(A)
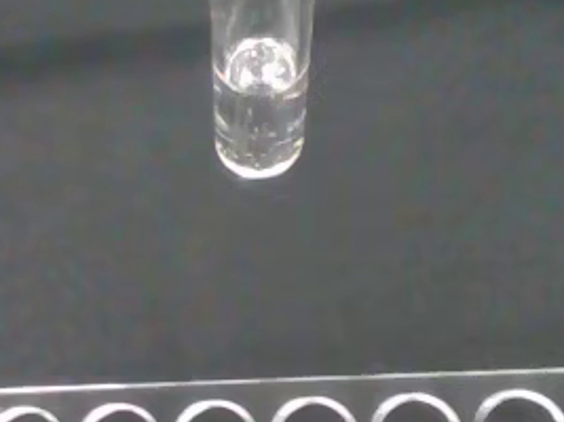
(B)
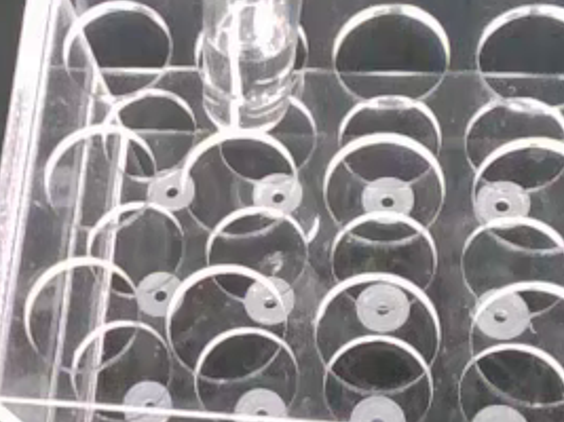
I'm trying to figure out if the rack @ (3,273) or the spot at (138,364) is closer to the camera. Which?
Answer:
The rack @ (3,273) is closer.
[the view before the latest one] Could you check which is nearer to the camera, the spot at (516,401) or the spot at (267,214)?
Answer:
The spot at (516,401).
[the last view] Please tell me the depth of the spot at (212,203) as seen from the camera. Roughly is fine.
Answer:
Depth: 28 centimeters.
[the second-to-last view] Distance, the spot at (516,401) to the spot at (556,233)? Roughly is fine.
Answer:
Around 8 centimeters, point to point.
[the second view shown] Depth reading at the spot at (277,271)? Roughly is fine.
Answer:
Somewhere near 28 centimeters.
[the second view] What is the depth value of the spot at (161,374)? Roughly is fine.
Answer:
Approximately 27 centimeters.
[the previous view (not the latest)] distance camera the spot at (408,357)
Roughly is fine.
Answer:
Depth: 40 centimeters.
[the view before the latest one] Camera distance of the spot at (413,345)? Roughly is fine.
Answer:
I'd say 40 centimeters.
